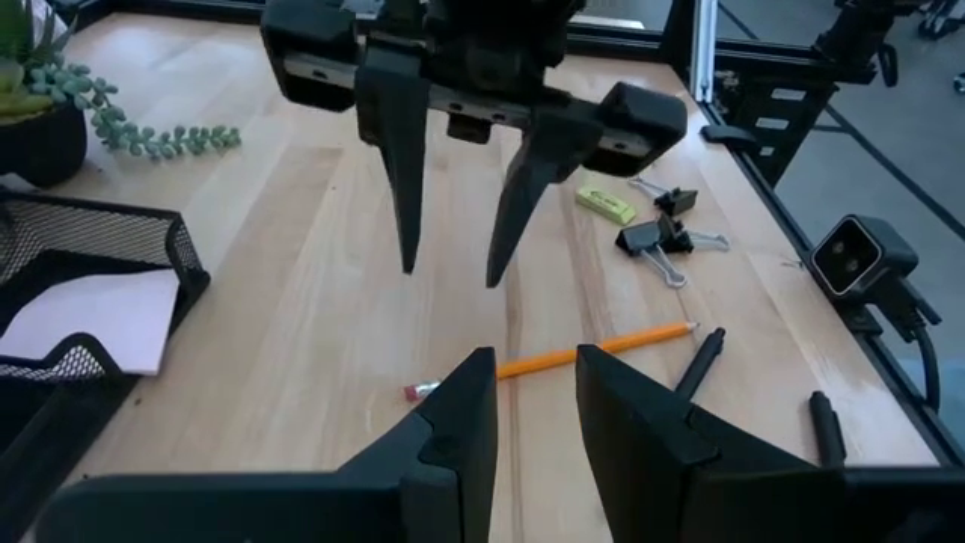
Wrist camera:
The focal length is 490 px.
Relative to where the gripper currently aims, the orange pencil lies fifteen millimetres to the right and eighty-six millimetres down.
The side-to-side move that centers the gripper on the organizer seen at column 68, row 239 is two hundred sixty millimetres to the left.
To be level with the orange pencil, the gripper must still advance one hundred forty-seven millimetres.
